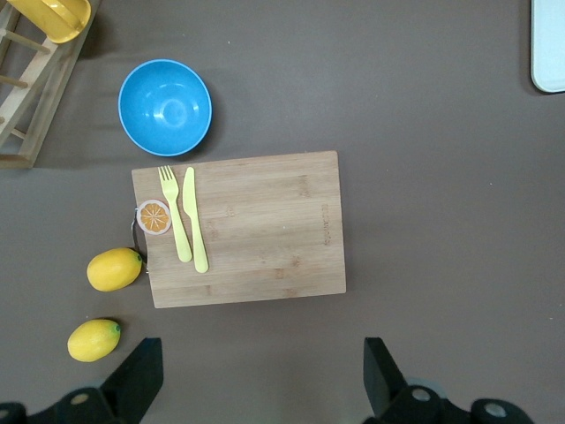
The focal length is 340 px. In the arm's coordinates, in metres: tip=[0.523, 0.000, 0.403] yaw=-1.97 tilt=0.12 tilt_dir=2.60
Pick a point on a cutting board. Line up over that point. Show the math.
Cutting board: at (269, 209)
Where the gripper would land: (283, 204)
Offset right in the image ≈ -0.022 m
Offset up in the image ≈ -0.008 m
Image right, in the arm's axes = (cos(yaw), sin(yaw)) = (cos(-1.97), sin(-1.97)) = (-0.389, -0.921)
Image up, in the arm's axes = (-sin(yaw), cos(yaw)) = (0.921, -0.389)
Move = offset right · image right + offset up · image up = -0.022 · (-0.389, -0.921) + (-0.008) · (0.921, -0.389) = (0.001, 0.023) m
Goal = tip + move = (0.523, 0.000) + (0.001, 0.023) = (0.524, 0.023) m
Distance to move = √(0.001² + 0.023²) = 0.023 m
Lined up before moving (within 0.02 m)? 0.023 ≥ 0.02, so no
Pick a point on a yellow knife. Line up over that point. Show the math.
Yellow knife: at (189, 189)
Where the gripper would land: (283, 204)
Offset right in the image ≈ -0.150 m
Offset up in the image ≈ 0.027 m
Image right, in the arm's axes = (cos(yaw), sin(yaw)) = (cos(-1.97), sin(-1.97)) = (-0.389, -0.921)
Image up, in the arm's axes = (-sin(yaw), cos(yaw)) = (0.921, -0.389)
Move = offset right · image right + offset up · image up = -0.150 · (-0.389, -0.921) + 0.027 · (0.921, -0.389) = (0.083, 0.128) m
Goal = tip + move = (0.523, 0.000) + (0.083, 0.128) = (0.606, 0.128) m
Distance to move = √(0.083² + 0.128²) = 0.153 m
Lined up before moving (within 0.02 m)? 0.153 ≥ 0.02, so no
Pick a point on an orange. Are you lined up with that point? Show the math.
Orange: at (154, 214)
Where the gripper would land: (283, 204)
Offset right in the image ≈ -0.210 m
Offset up in the image ≈ -0.012 m
Image right, in the arm's axes = (cos(yaw), sin(yaw)) = (cos(-1.97), sin(-1.97)) = (-0.389, -0.921)
Image up, in the arm's axes = (-sin(yaw), cos(yaw)) = (0.921, -0.389)
Move = offset right · image right + offset up · image up = -0.210 · (-0.389, -0.921) + (-0.012) · (0.921, -0.389) = (0.071, 0.198) m
Goal = tip + move = (0.523, 0.000) + (0.071, 0.198) = (0.594, 0.198) m
Distance to move = √(0.071² + 0.198²) = 0.210 m
Lined up (within 0.02 m)? 0.210 ≥ 0.02, so no
